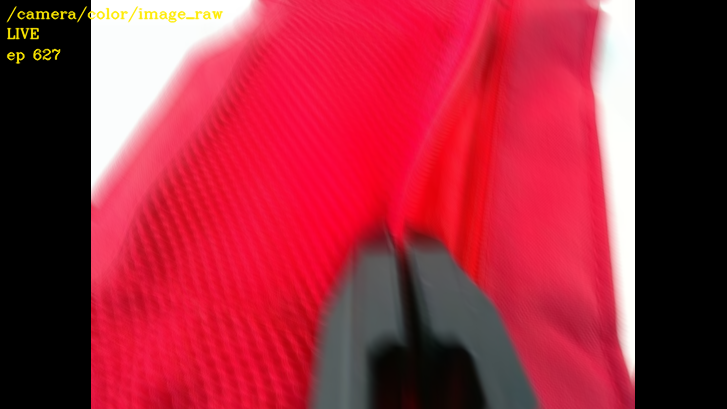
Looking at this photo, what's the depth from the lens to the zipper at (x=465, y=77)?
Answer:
114 mm
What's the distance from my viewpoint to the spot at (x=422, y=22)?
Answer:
144 mm
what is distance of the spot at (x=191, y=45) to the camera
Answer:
193 mm
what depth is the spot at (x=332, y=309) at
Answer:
64 mm
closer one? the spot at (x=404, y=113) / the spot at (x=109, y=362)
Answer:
the spot at (x=109, y=362)
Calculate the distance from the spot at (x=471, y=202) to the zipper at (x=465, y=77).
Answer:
44 mm
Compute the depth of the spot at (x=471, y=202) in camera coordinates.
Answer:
102 mm
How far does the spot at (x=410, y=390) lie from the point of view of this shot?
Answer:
66 mm
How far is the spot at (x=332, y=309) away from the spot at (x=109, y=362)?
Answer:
68 mm
